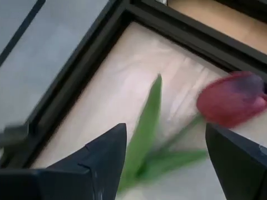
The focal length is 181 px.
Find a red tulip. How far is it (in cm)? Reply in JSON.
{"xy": [233, 99], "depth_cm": 13.4}
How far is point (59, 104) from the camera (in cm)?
19.6
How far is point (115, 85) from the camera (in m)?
0.191
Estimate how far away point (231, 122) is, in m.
0.139
